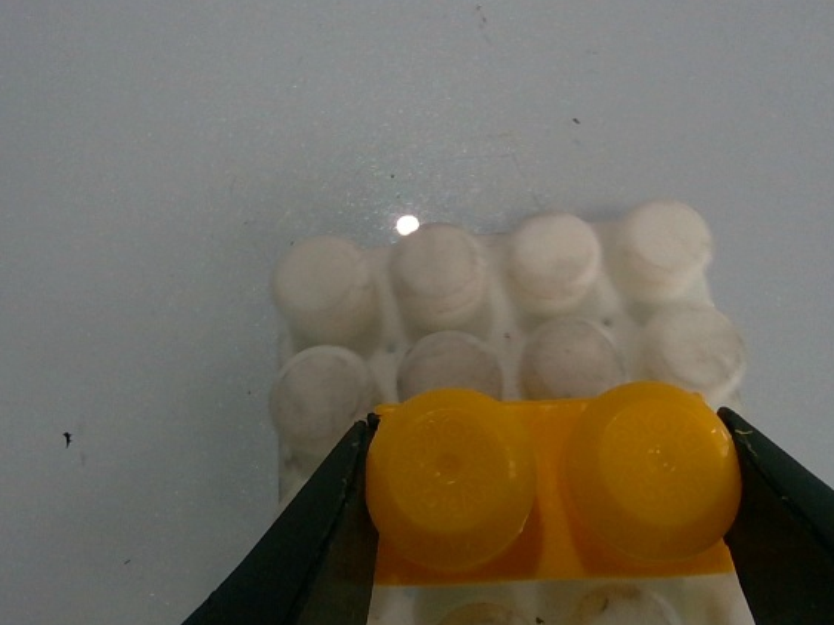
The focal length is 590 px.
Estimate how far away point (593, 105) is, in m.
0.21
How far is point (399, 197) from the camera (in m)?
0.20
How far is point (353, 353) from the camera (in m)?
0.15
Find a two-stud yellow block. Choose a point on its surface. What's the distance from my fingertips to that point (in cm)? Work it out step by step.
Where the fingertips would meet: pixel (526, 416), depth ≈ 10.2 cm
Two-stud yellow block: pixel (616, 483), depth ≈ 8.8 cm
Ahead = object depth - fingertip depth = 8.8 - 10.2 = -1.4 cm
Right of the fingertips ≈ 1.2 cm
Down from the fingertips ≈ 0.7 cm
Distance = √(ahead² + right² + down²) = √((-1.4)² + 1.2² + 0.7²) = 2.0 cm
